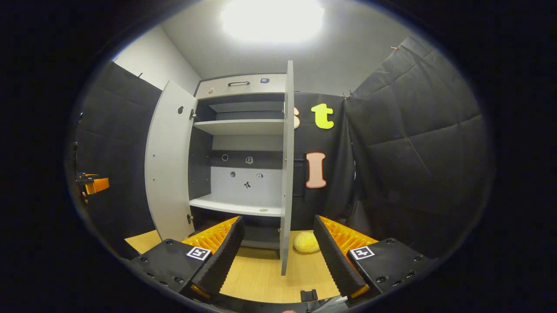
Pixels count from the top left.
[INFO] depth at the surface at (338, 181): 1.07 m
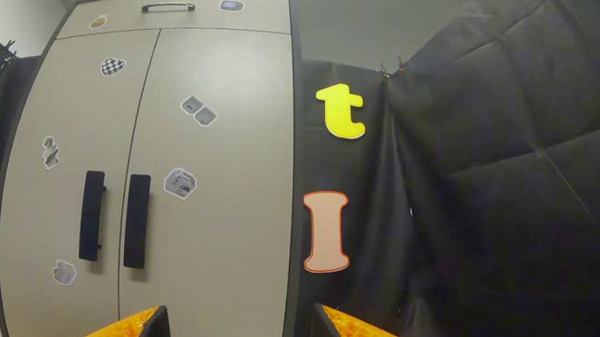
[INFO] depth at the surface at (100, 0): 0.46 m
